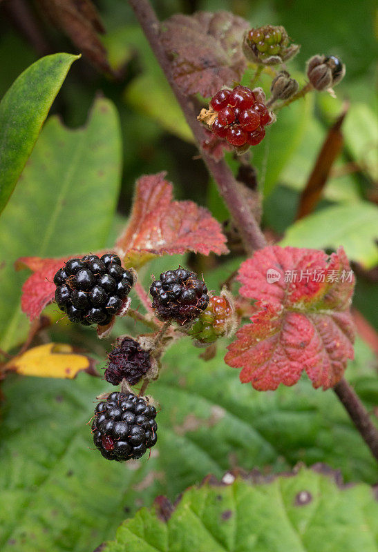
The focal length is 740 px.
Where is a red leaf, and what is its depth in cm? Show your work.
Location: (294, 317)
Endpoints: (276, 388), (309, 250)
Apparent span = sqrt((309 - 276)**2 + (388 - 250)**2) = 142 px
Actual span ~ 3.4 cm
Depth = focal length * actual span / apparent span = 740 * 3.4 / 142 = 17.7 cm
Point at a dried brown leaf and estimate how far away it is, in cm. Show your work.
Location: (205, 50)
Endpoints: (188, 15), (221, 87)
Apparent span = sqrt((221 - 188)**2 + (87 - 15)**2) = 79 px
Actual span ~ 2.0 cm
Depth = focal length * actual span / apparent span = 740 * 2.0 / 79 = 18.7 cm
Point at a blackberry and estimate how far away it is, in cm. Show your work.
Location: (92, 288)
Endpoints: (57, 304), (129, 271)
Apparent span = sqrt((129 - 57)**2 + (304 - 271)**2) = 79 px
Actual span ~ 1.7 cm
Depth = focal length * actual span / apparent span = 740 * 1.7 / 79 = 15.9 cm
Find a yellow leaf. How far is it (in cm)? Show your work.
Location: (51, 361)
Endpoints: (5, 364), (93, 362)
Apparent span = sqrt((93 - 5)**2 + (364 - 362)**2) = 88 px
Actual span ~ 2.3 cm
Depth = focal length * actual span / apparent span = 740 * 2.3 / 88 = 19.3 cm
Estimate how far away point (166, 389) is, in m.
0.219
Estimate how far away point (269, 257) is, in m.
0.183
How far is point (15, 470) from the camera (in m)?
0.199
